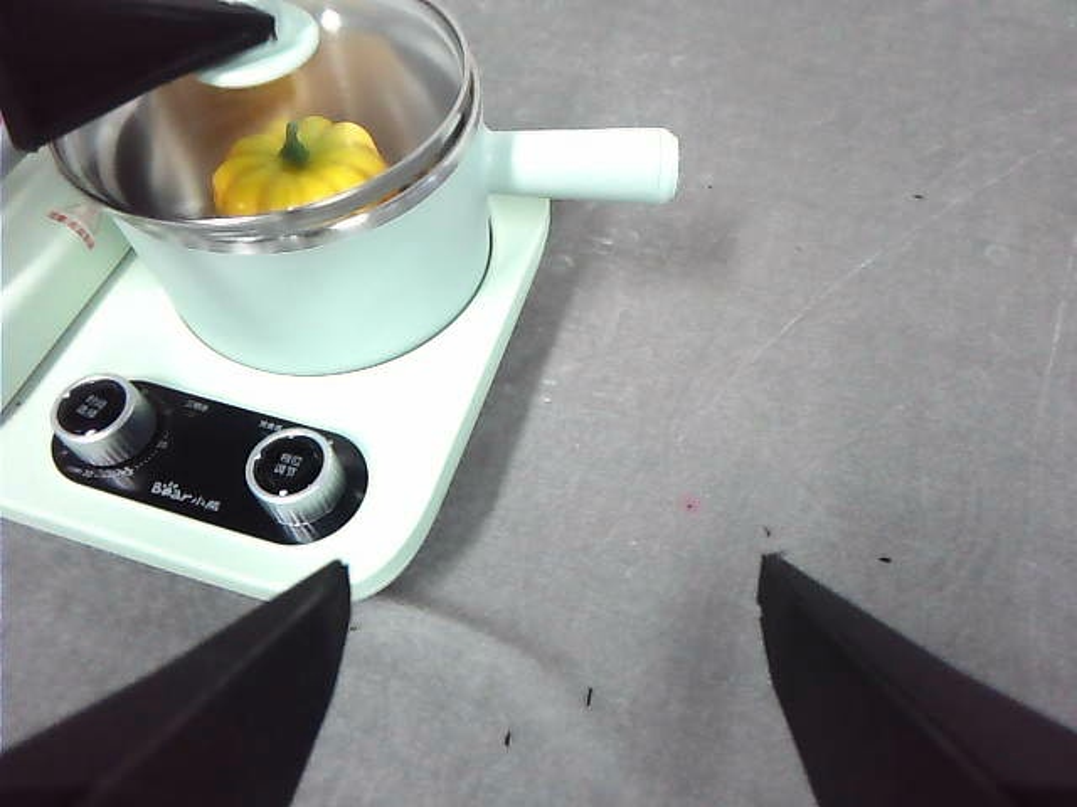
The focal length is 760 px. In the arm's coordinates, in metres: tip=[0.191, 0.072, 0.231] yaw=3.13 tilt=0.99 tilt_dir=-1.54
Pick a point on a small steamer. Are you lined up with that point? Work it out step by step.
Small steamer: at (339, 271)
Going straight down, the gripper lands at: (584, 795)
Gap right in the image ~ -0.087 m
Gap up in the image ~ 0.157 m
Image right, in the arm's axes = (cos(yaw), sin(yaw)) = (cos(3.13), sin(3.13)) = (-1.000, 0.012)
Image up, in the arm's axes = (-sin(yaw), cos(yaw)) = (-0.012, -1.000)
Move = gap right * image right + gap up * image up = -0.087 * (-1.000, 0.012) + 0.157 * (-0.012, -1.000) = (0.085, -0.158) m
Target = tip + move = (0.191, 0.072) + (0.085, -0.158) = (0.276, -0.086) m
Length of the move = sqrt(0.085**2 + (-0.158)**2) = 0.179 m
Lined up (within 0.02 m)? 0.179 >= 0.02, so no
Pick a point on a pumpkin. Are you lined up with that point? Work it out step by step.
Pumpkin: at (300, 165)
Going straight down, the gripper lands at: (584, 795)
Gap right in the image ~ -0.117 m
Gap up in the image ~ 0.227 m
Image right, in the arm's axes = (cos(yaw), sin(yaw)) = (cos(3.13), sin(3.13)) = (-1.000, 0.012)
Image up, in the arm's axes = (-sin(yaw), cos(yaw)) = (-0.012, -1.000)
Move = gap right * image right + gap up * image up = -0.117 * (-1.000, 0.012) + 0.227 * (-0.012, -1.000) = (0.114, -0.228) m
Target = tip + move = (0.191, 0.072) + (0.114, -0.228) = (0.305, -0.156) m
Length of the move = sqrt(0.114**2 + (-0.228)**2) = 0.255 m
Lined up (within 0.02 m)? 0.255 >= 0.02, so no
